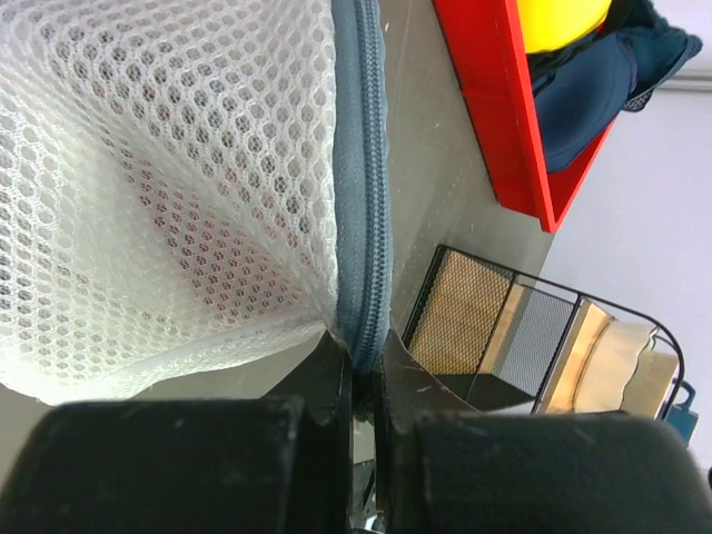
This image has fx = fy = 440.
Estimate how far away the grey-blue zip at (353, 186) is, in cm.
10.4
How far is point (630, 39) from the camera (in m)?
0.443
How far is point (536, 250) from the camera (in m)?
0.741
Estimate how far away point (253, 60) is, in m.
0.123
